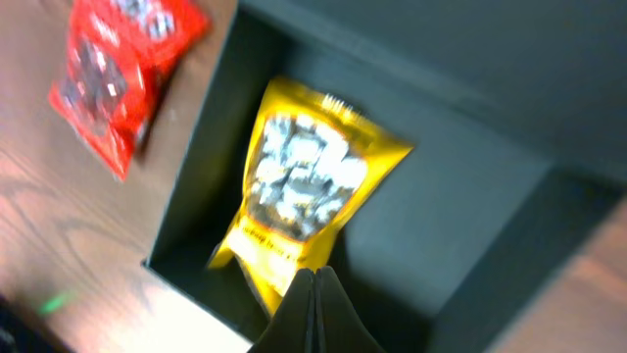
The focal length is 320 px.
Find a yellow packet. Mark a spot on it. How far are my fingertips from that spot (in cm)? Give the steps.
Where the fingertips would meet: pixel (309, 291), depth ≈ 9.5 cm
Yellow packet: pixel (323, 155), depth ≈ 21.2 cm
Ahead = object depth - fingertip depth = 21.2 - 9.5 = 11.7 cm
Right of the fingertips ≈ 0.9 cm
Down from the fingertips ≈ -4.8 cm
Straight-line distance = √(ahead² + right² + down²) = √(11.7² + 0.9² + (-4.8)²) = 12.7 cm
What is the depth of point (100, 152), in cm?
28.8
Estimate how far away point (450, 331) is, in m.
0.20
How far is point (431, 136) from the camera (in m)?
0.22
